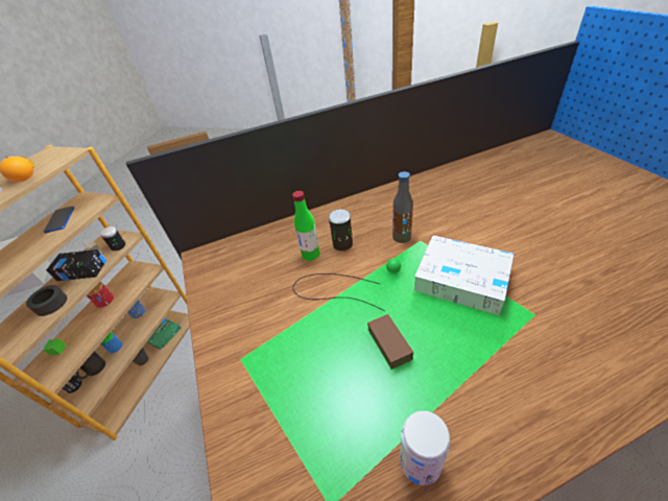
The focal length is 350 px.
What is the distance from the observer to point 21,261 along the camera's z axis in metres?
1.182

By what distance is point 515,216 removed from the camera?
113.3cm

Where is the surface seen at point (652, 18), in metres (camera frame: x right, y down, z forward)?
(0.996, -0.725, 1.078)

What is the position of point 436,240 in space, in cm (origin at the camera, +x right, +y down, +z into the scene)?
(29.8, -2.9, 100.2)

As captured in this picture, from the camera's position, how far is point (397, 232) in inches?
42.35

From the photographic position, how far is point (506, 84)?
1284 mm

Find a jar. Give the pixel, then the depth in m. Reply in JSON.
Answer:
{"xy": [424, 447], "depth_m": 0.539}

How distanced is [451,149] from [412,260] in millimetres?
594

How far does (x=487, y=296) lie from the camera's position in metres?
0.843

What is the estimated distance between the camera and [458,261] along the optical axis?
0.933 m

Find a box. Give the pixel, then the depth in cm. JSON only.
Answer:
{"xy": [464, 273], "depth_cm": 89.9}

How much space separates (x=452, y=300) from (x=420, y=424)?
0.414 m

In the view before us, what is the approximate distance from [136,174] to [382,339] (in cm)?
80.9

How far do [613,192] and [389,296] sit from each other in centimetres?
88.3

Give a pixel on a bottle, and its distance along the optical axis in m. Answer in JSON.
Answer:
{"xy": [402, 211], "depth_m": 1.013}

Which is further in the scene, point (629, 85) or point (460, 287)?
point (629, 85)

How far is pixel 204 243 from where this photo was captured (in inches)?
47.00

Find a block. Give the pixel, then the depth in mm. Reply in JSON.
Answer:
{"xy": [390, 341], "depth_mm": 807}

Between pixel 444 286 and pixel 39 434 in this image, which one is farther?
pixel 39 434

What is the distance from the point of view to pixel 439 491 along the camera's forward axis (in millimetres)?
619

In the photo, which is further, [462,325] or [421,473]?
[462,325]
